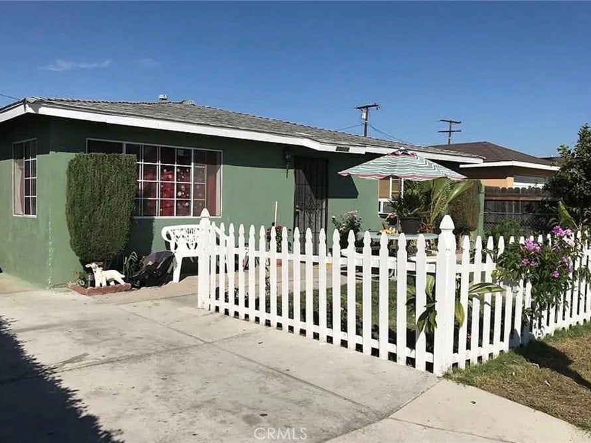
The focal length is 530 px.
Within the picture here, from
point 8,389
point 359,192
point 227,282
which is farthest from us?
point 359,192

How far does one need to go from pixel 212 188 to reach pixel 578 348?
6870mm

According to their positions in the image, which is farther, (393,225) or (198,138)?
(393,225)

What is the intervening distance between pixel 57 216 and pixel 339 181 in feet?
20.9

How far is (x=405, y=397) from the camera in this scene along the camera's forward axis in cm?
397

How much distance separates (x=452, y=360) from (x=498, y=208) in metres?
11.9

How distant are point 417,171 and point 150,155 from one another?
15.3ft

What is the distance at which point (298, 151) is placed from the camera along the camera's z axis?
11523 millimetres

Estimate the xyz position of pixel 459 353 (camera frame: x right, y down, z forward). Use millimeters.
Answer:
(1416, 1141, 4548)

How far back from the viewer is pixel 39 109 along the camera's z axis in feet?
24.0

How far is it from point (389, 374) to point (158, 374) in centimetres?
194

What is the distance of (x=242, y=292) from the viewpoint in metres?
6.37

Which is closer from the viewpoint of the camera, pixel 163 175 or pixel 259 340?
pixel 259 340

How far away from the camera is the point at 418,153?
44.7ft

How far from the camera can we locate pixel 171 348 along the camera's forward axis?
202 inches

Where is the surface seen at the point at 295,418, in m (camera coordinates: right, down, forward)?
(0.00, 1.35, 3.60)

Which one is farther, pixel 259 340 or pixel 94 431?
pixel 259 340

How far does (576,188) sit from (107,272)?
10367 mm

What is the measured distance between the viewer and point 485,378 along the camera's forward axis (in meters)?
4.34

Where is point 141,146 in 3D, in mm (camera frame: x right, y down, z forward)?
(-2654, -1299, 9153)

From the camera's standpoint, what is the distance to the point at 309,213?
12.1m

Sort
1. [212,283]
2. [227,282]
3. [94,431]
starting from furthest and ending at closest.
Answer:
[227,282], [212,283], [94,431]

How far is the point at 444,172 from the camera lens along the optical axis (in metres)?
9.71
